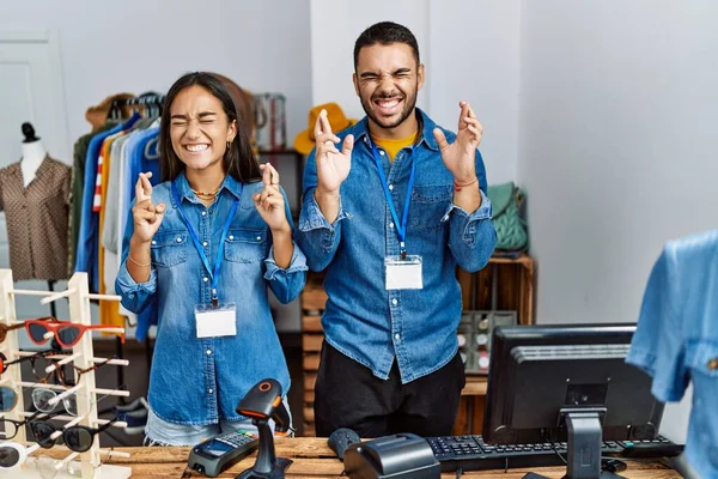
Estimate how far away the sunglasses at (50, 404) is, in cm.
147.4
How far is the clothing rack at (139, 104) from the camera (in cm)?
356.6
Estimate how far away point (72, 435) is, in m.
1.42
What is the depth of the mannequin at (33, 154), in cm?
340.2
